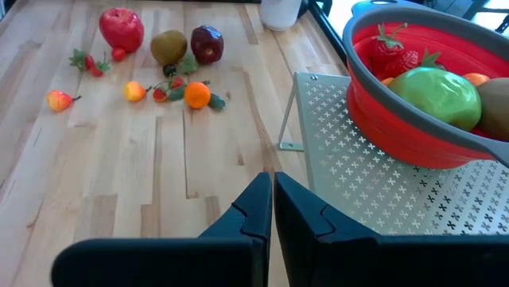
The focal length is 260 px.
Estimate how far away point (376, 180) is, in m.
0.233
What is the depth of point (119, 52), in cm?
48.9
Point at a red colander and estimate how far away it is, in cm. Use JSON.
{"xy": [417, 139], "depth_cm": 19.7}
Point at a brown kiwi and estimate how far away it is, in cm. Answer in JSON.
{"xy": [169, 44], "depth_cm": 47.7}
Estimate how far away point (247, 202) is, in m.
0.076
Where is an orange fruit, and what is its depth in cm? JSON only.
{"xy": [196, 92], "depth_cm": 42.5}
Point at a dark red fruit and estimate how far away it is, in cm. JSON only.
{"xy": [207, 42], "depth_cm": 48.6}
